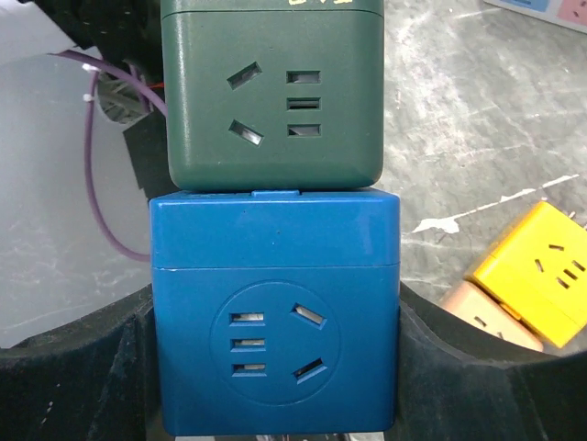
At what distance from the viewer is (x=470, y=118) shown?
291 mm

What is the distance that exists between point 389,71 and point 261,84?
251mm

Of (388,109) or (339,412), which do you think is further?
(388,109)

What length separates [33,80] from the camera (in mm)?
474

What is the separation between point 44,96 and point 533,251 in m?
0.52

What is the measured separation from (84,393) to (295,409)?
4.8 cm

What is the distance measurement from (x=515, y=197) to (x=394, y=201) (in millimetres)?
230

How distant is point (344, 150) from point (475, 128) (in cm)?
23.5

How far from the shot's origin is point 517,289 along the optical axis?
21.9 centimetres

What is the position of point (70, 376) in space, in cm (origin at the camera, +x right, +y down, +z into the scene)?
(-3.4, 2.4, 6.1)

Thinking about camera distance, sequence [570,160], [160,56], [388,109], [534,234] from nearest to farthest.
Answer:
[534,234], [570,160], [388,109], [160,56]

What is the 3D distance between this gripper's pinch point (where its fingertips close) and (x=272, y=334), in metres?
0.06

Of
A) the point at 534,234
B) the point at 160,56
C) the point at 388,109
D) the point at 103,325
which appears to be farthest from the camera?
the point at 160,56

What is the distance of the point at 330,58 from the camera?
0.306 ft

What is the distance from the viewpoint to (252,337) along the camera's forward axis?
9.3 cm

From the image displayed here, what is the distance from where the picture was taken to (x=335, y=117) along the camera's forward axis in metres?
0.10

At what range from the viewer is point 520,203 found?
10.92 inches

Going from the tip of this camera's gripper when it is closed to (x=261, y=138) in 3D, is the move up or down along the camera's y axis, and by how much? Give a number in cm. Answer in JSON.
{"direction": "up", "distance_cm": 3.8}

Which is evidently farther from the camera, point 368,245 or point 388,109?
point 388,109

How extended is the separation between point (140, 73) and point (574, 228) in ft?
1.14

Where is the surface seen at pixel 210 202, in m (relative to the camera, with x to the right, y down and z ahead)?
(-0.019, -0.004, 0.091)

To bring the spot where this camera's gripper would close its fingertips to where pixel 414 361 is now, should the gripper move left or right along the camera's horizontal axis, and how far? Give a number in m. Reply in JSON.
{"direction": "right", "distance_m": 0.028}

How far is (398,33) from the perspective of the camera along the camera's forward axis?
31.3cm

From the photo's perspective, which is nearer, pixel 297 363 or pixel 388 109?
pixel 297 363

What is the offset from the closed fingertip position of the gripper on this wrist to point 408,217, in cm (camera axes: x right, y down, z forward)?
(9.2, -2.1, 15.7)

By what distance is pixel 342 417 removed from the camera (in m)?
0.10

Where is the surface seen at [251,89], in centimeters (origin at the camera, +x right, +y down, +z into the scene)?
(-1.0, -3.1, 9.5)
